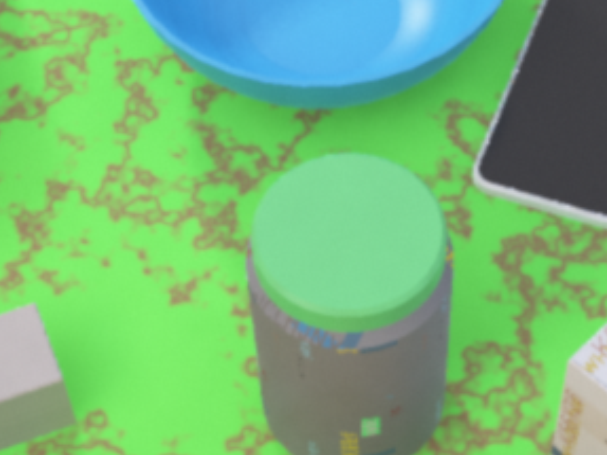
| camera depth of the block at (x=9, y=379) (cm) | 73.6 |
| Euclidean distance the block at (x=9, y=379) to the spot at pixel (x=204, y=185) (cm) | 15.2 |
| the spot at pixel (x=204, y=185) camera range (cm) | 83.9 |
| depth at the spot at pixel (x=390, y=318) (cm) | 65.0 |
